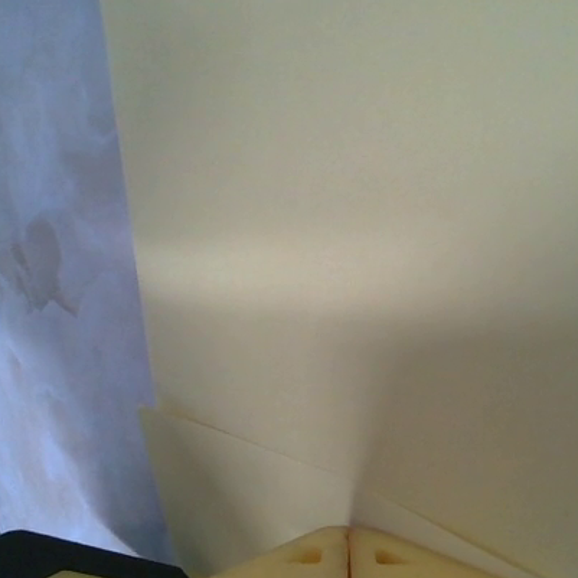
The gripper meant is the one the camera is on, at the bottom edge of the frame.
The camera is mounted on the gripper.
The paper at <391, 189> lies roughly 5.9cm from the fingertips.
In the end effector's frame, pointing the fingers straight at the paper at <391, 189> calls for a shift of 0.5cm to the right and 5.8cm up.
